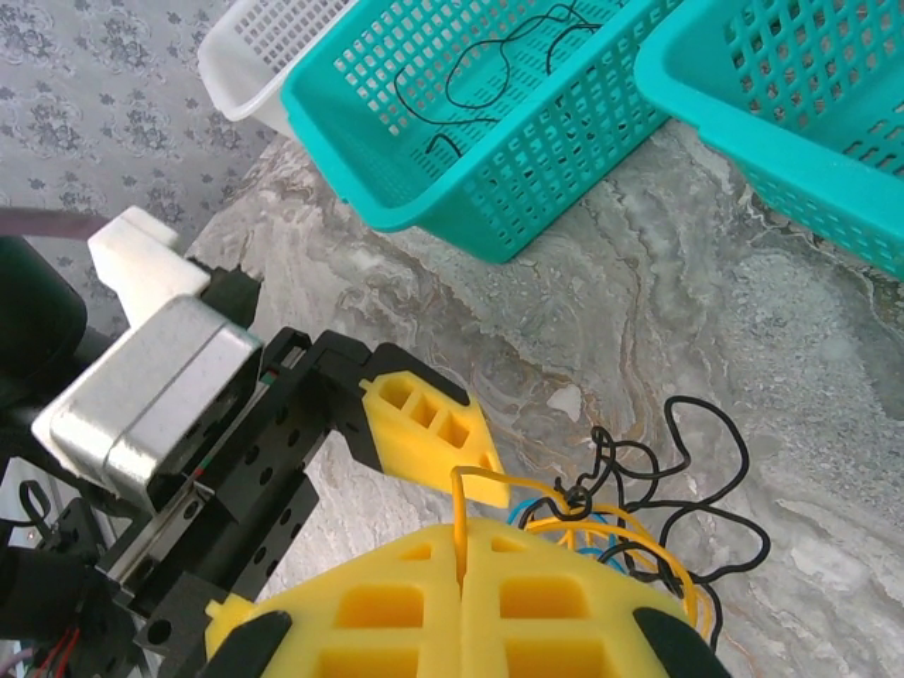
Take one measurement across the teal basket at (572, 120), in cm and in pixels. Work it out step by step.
Physical size: about 24.0 cm
Opposite edges: (294, 131), (653, 131)
Apparent size = 653 - 294 = 359 px
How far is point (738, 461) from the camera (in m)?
0.245
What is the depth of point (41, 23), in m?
0.534
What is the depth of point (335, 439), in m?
0.379
